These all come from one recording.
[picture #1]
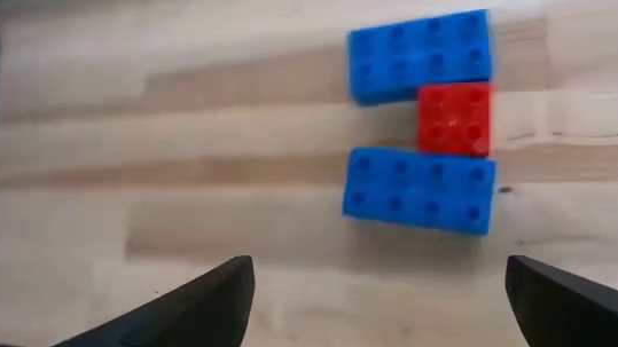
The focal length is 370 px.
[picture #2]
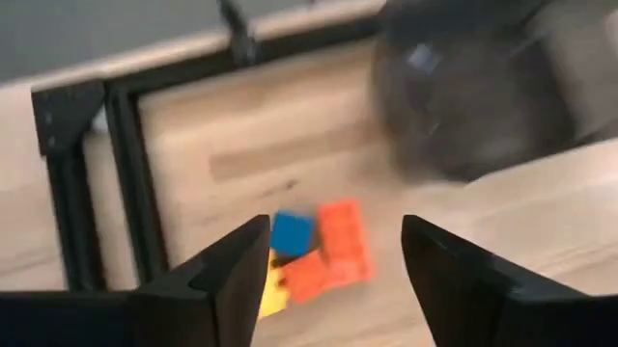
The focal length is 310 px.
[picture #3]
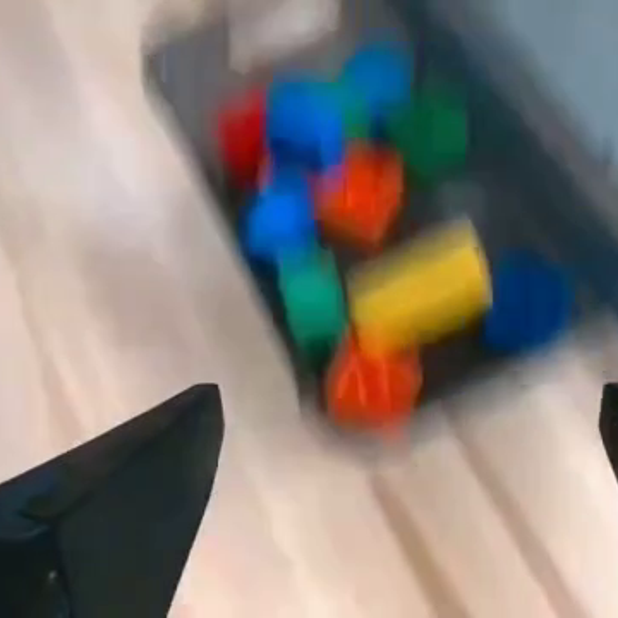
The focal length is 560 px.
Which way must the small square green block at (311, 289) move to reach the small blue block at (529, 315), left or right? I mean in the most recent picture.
right

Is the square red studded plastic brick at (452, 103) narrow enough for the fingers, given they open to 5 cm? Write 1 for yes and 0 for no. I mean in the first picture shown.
1

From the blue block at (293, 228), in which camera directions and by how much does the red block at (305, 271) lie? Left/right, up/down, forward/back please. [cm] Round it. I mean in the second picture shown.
right 1 cm, down 3 cm, back 0 cm

